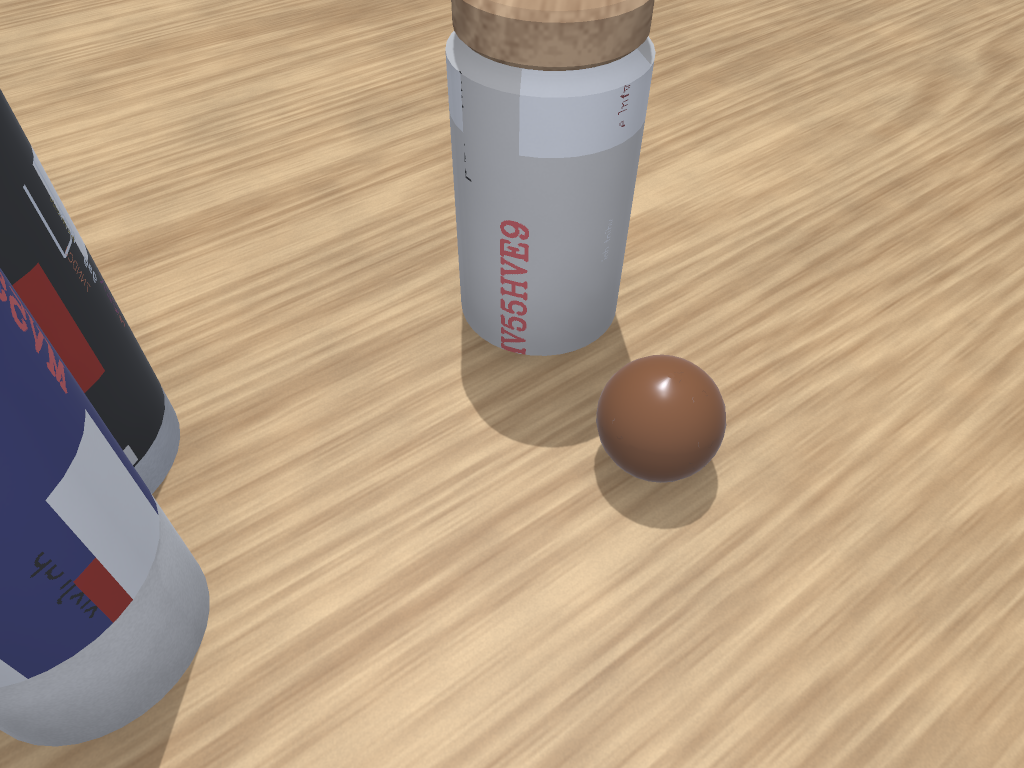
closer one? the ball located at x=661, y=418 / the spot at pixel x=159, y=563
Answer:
the spot at pixel x=159, y=563
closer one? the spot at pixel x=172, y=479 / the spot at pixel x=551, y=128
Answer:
the spot at pixel x=551, y=128
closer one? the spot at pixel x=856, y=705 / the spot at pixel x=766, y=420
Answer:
the spot at pixel x=856, y=705
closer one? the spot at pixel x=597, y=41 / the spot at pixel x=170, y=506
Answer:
the spot at pixel x=597, y=41
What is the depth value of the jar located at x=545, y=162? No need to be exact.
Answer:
~20 cm
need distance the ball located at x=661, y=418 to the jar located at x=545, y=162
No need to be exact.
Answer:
~8 cm
